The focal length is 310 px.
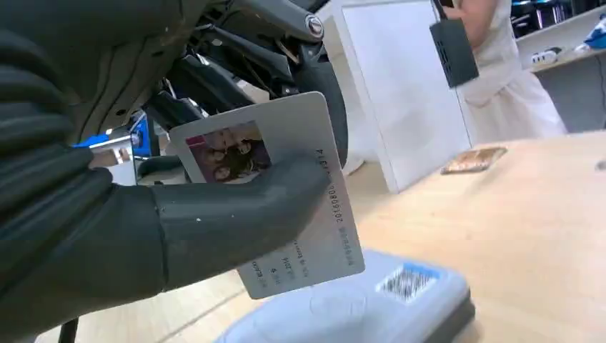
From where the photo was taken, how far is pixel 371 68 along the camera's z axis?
370mm

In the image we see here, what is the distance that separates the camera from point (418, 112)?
411 millimetres

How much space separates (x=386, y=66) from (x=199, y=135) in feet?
1.048

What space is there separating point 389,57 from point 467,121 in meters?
0.174

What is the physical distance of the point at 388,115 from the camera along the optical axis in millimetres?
381

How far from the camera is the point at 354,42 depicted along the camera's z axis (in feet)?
1.171

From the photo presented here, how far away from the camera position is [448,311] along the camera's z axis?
129 millimetres

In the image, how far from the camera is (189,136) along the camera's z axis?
122 millimetres

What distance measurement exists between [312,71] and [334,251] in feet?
0.272

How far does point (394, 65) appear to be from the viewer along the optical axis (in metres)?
0.391

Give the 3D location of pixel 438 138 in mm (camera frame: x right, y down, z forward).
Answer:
(179, -54, 430)

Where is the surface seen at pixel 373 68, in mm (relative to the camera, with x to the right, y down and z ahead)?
(76, -132, 372)

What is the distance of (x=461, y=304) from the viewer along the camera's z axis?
13.3cm

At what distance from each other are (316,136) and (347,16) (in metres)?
0.291

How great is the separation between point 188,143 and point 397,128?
31.3cm

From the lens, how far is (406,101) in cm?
39.9

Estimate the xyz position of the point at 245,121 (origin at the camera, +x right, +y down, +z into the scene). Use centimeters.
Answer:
(-2.5, -2.2, 12.0)
